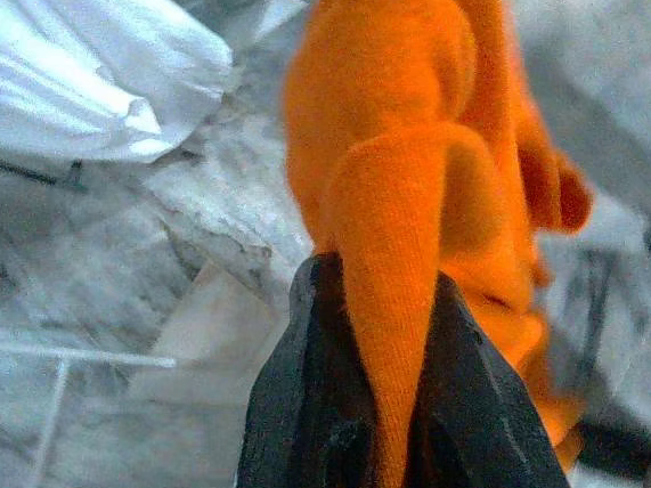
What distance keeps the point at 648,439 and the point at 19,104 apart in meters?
0.909

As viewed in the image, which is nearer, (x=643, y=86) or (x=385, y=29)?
(x=385, y=29)

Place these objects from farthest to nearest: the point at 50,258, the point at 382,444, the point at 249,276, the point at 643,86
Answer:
the point at 50,258 > the point at 249,276 > the point at 643,86 > the point at 382,444

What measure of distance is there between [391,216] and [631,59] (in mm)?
835

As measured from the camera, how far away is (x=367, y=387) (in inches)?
2.37

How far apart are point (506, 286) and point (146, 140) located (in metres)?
0.760

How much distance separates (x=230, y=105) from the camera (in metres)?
0.959

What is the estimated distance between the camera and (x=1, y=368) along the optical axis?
1.051 m

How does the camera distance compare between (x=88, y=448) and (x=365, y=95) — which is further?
(x=88, y=448)

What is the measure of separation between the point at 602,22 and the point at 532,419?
87.6 centimetres

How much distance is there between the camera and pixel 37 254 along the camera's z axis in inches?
42.62

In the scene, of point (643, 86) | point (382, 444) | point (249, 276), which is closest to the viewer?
point (382, 444)

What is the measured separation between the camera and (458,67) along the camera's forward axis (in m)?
0.082

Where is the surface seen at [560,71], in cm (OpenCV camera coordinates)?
(37.9, -27.9, 73.3)

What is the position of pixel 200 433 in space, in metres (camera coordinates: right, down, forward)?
(-0.230, 0.348, 0.848)

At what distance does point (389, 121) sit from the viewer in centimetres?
7.2

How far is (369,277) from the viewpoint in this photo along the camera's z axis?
64 mm

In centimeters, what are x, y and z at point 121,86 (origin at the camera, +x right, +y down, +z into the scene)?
(-28.6, -22.2, 65.7)

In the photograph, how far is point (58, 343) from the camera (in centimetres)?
100.3

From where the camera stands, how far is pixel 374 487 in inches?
2.28

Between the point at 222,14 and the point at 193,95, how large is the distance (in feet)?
1.308

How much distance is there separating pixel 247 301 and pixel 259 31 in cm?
56.1
